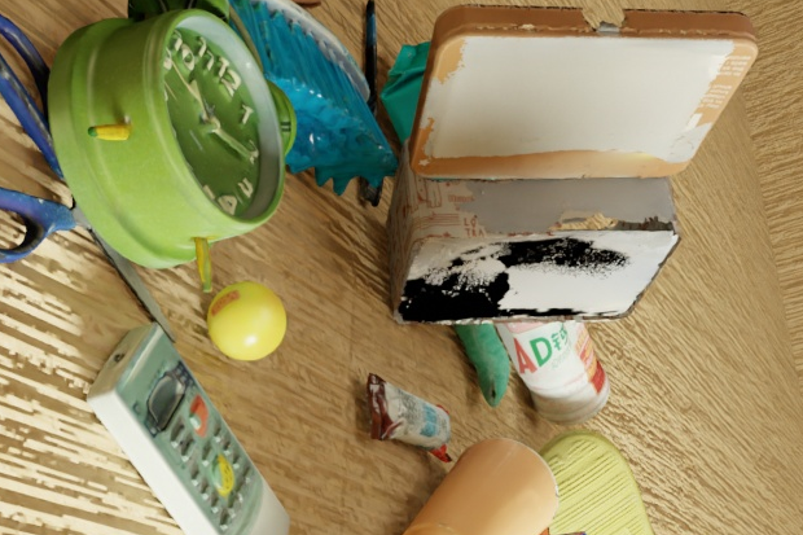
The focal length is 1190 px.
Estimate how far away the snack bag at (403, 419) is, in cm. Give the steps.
Endpoints: (369, 374), (448, 464)
True span ≈ 7.8 cm
Apparent span = √((448 - 369)² + (464 - 374)²) = 120 px
Depth = focal length · true span / apparent span = 1190 · 7.8 / 120 = 77.3 cm
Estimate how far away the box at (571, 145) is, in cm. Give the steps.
Endpoints: (426, 66), (752, 66)
True span ≈ 20.0 cm
Apparent span = 752 - 426 = 326 px
Depth = focal length · true span / apparent span = 1190 · 20.0 / 326 = 73.0 cm
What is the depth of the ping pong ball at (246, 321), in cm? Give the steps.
Endpoints: (206, 321), (287, 321)
True span ≈ 4.2 cm
Apparent span = 287 - 206 = 81 px
Depth = focal length · true span / apparent span = 1190 · 4.2 / 81 = 61.7 cm
